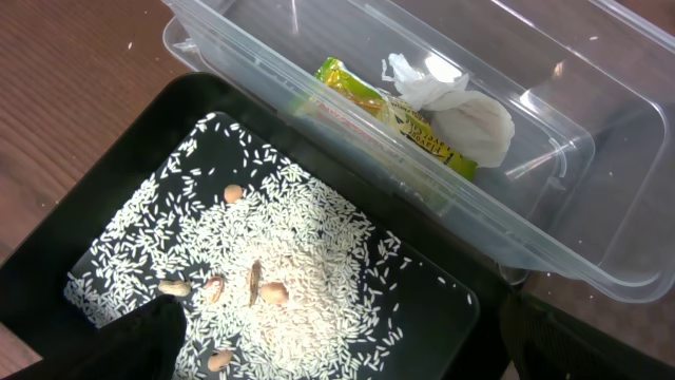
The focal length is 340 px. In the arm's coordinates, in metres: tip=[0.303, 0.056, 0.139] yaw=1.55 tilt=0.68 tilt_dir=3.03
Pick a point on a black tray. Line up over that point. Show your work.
Black tray: at (38, 316)
Going straight down, the gripper lands at: (322, 285)
Error right in the image ≈ -0.175 m
Error up in the image ≈ -0.020 m
Image right, in the arm's axes = (cos(yaw), sin(yaw)) = (cos(1.55), sin(1.55)) = (0.021, 1.000)
Image up, in the arm's axes = (-sin(yaw), cos(yaw)) = (-1.000, 0.021)
Move = error right × image right + error up × image up = -0.175 × (0.021, 1.000) + (-0.020) × (-1.000, 0.021) = (0.016, -0.175) m
Target = tip + move = (0.303, 0.056) + (0.016, -0.175) = (0.319, -0.119) m
Distance to move = √(0.016² + (-0.175)²) = 0.176 m
Already lined up (within 0.02 m)? 0.176 ≥ 0.02, so no
